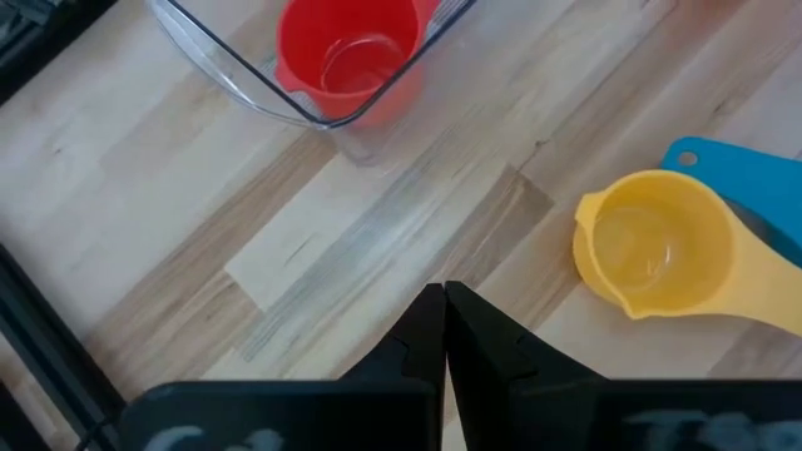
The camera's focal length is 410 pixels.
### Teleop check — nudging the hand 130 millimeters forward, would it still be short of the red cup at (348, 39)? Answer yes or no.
Yes

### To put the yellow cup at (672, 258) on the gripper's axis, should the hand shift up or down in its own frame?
Down

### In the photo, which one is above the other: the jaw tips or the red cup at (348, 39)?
The red cup at (348, 39)

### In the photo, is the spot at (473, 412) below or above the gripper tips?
Below

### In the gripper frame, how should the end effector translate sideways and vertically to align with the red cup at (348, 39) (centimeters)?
5.1 centimeters left, 8.5 centimeters up

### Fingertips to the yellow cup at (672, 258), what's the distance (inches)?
8.1 inches

